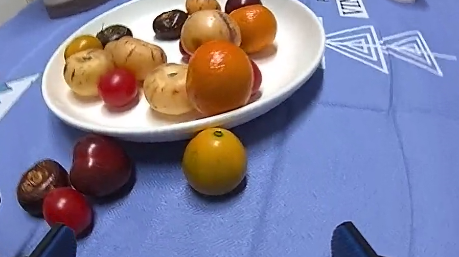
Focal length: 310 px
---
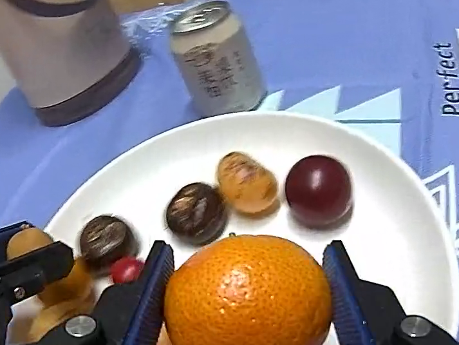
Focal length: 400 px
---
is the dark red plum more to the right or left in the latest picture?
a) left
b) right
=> b)
